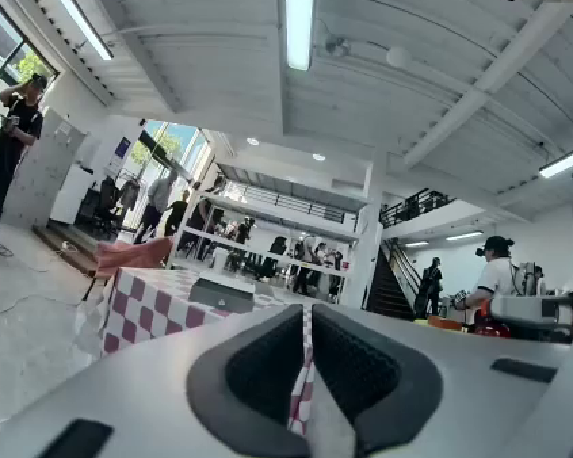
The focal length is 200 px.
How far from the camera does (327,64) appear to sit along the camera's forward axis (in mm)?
1655

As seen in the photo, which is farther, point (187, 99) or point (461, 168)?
point (187, 99)

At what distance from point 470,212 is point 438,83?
3512mm

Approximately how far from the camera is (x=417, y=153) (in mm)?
2303

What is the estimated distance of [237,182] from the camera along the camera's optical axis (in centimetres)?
286.9

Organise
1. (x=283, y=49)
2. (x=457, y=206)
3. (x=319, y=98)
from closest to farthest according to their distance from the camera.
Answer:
(x=283, y=49) → (x=319, y=98) → (x=457, y=206)

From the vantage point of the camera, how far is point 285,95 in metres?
2.21

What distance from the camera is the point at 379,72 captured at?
1.54 metres

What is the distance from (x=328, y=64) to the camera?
1.65 metres

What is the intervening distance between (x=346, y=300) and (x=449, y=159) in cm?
252.8

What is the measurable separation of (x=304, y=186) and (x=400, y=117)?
146.2 cm

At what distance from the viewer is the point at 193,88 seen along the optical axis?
2509 millimetres

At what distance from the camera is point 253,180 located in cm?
262.1

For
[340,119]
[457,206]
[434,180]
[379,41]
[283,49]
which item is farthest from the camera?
[457,206]

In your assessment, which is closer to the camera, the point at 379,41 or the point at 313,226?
the point at 379,41

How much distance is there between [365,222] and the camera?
2.56 meters

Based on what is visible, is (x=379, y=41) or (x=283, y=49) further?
(x=283, y=49)

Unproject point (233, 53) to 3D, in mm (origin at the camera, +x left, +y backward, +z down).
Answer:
(633, -1774, -1922)

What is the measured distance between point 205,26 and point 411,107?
2423mm

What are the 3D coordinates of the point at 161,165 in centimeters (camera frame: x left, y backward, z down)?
(382.4, -558.6, -182.9)

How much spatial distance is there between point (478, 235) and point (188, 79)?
271.61 inches

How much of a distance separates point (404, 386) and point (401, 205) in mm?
6374

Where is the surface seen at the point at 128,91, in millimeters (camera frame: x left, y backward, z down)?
(3038, -2823, -2453)
